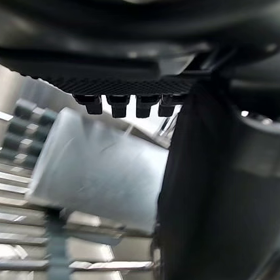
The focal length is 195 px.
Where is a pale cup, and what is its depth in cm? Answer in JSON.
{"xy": [97, 175], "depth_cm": 16.1}
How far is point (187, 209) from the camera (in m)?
0.063
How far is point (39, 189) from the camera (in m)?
0.138
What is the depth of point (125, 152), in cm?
17.6
